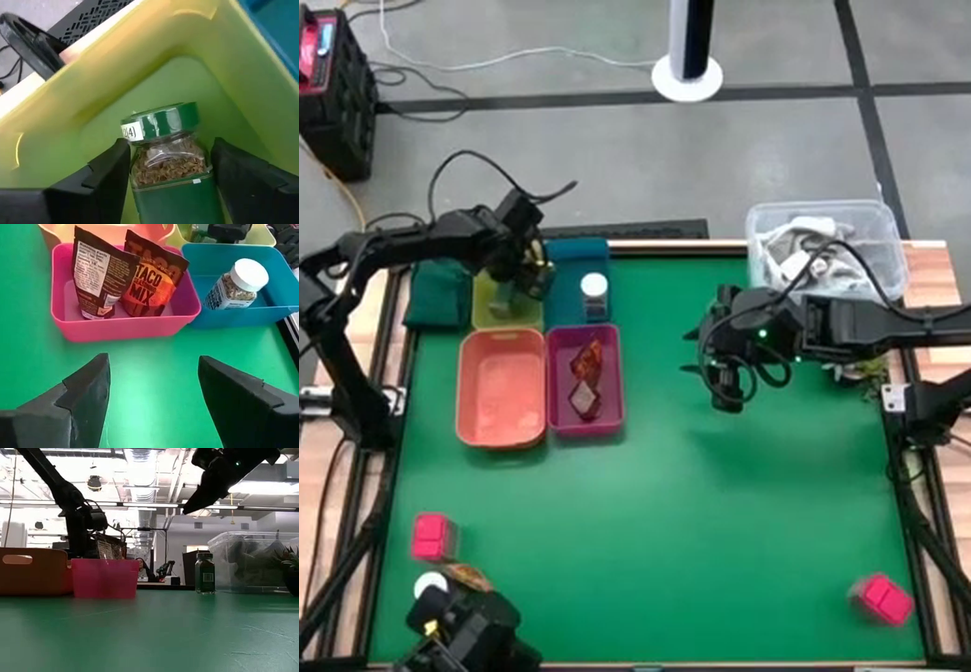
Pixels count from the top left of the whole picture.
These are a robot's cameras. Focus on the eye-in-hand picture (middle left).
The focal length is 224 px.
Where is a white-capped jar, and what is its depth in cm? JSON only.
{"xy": [236, 284], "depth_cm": 27.9}
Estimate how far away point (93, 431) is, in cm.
8.0
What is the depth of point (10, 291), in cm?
32.7
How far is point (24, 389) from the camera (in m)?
0.264
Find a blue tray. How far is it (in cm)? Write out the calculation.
Location: (284, 293)
Edge pixels: (243, 245), (248, 325)
Apparent span = √((248 - 243)² + (325 - 245)²) = 80 px
Real span ≈ 13.5 cm
Depth = focal length × real span / apparent span = 224 × 13.5 / 80 = 37.8 cm
